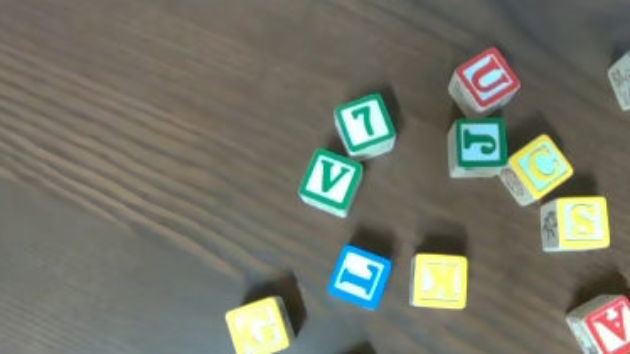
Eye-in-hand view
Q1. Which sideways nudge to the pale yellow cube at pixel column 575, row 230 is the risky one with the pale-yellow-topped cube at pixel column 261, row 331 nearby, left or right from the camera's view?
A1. Left

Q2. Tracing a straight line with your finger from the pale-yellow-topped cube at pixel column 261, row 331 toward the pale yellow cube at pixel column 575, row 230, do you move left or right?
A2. Right

